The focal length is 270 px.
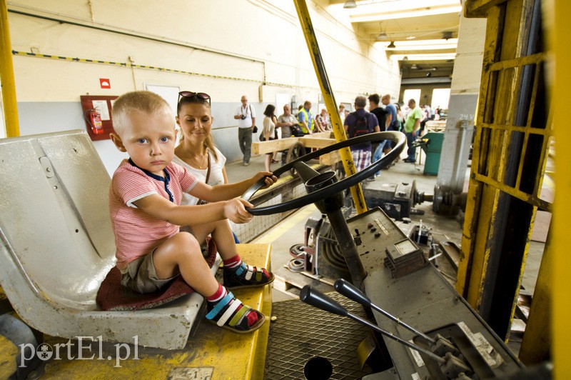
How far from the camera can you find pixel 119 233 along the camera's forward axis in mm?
1117

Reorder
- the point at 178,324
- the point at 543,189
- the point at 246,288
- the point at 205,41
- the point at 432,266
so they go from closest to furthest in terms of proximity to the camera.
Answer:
the point at 178,324 → the point at 432,266 → the point at 246,288 → the point at 543,189 → the point at 205,41

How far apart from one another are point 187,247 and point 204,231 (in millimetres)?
330

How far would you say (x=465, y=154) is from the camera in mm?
4406

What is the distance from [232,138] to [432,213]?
15.2ft

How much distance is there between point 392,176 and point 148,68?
531 centimetres

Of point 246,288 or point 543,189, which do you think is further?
point 543,189

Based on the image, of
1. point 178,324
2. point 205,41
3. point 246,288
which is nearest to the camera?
point 178,324

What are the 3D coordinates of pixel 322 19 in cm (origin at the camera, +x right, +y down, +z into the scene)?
(131, -594, 954)

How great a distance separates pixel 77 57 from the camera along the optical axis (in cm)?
352

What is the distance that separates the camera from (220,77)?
6.04m

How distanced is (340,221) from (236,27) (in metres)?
6.53

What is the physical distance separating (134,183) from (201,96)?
86 cm

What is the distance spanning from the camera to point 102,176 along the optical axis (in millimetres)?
1455

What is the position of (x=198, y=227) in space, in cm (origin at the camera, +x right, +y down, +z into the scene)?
(-43, 19, 135)

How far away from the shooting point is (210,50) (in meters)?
5.64

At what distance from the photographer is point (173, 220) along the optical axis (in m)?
1.05

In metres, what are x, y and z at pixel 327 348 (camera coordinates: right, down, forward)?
(0.23, 0.86, 1.47)

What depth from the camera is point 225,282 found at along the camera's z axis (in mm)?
1437

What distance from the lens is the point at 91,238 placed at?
1.32m

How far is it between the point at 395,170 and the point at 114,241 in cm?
667

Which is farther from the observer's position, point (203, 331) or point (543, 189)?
point (543, 189)
